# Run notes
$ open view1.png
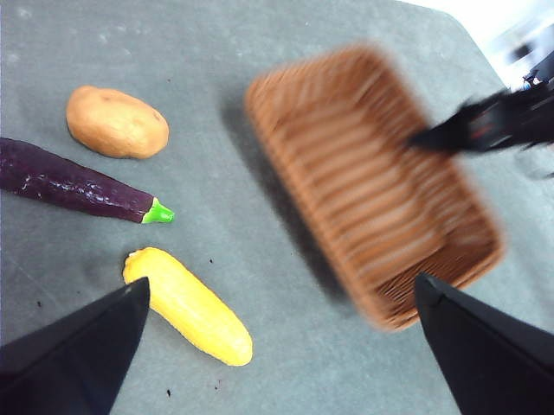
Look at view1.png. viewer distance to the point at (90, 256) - 13.6 inches
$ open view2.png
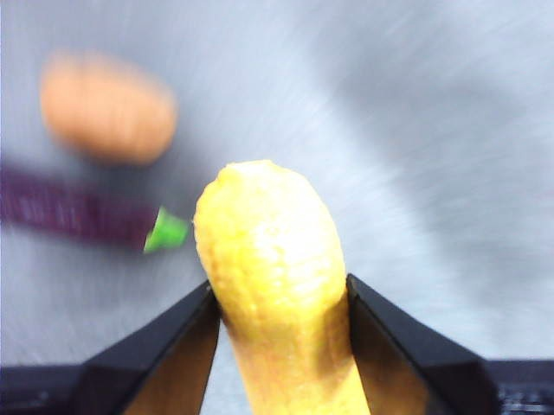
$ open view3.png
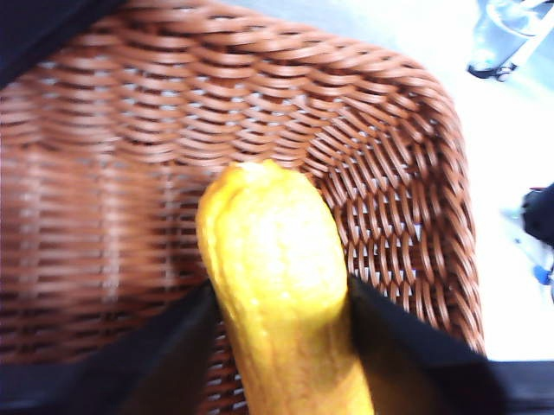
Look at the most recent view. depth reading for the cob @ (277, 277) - 5.2 inches
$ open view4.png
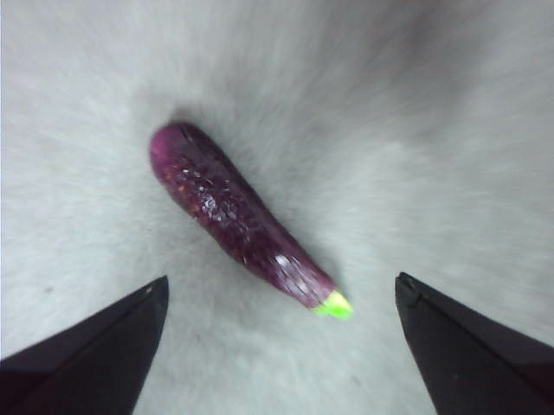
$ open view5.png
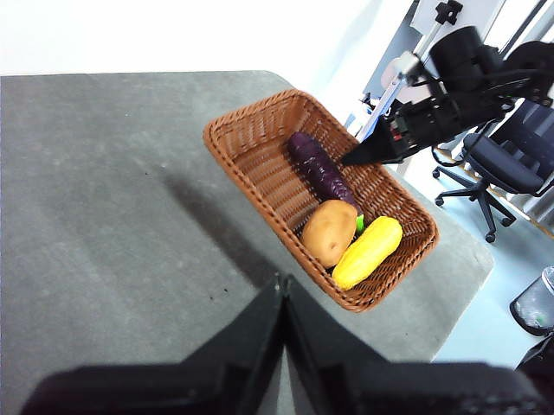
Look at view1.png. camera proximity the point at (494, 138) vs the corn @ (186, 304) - the corn @ (186, 304)
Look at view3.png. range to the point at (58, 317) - 6.6 inches
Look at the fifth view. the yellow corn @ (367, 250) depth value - 20.1 inches
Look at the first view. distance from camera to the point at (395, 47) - 31.3 inches
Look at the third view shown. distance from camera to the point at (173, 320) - 4.6 inches
